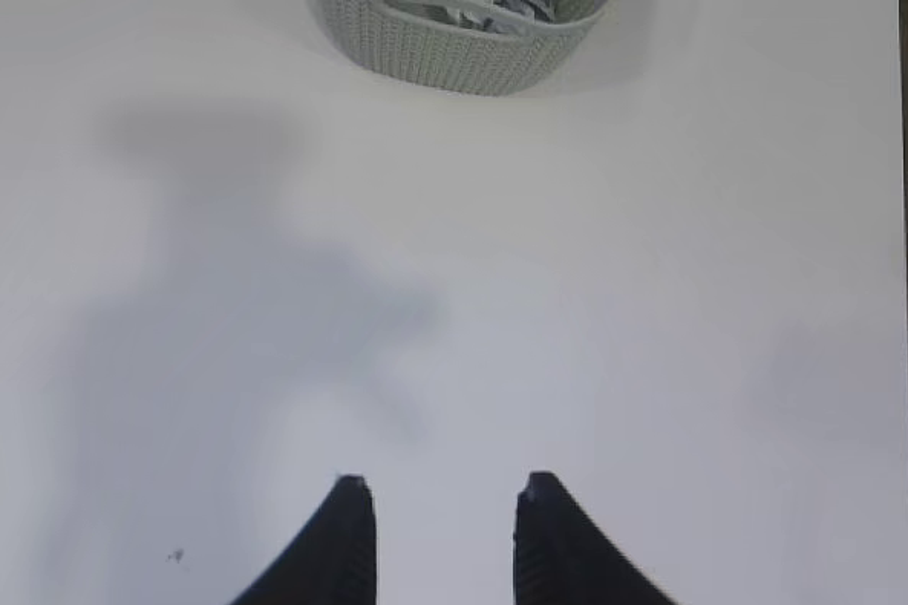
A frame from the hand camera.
**At which pixel can you see the basket, and how far away, in metres?**
447,37, 0.36 metres

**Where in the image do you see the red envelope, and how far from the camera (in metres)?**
I don't see a red envelope.

